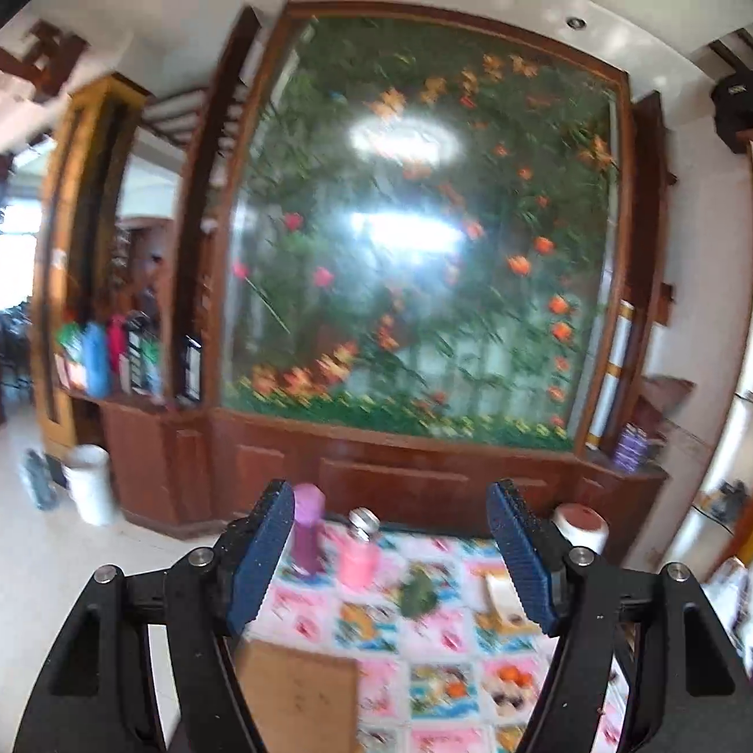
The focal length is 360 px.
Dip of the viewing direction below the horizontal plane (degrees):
14
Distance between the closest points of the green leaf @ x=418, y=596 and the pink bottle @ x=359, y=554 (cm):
7
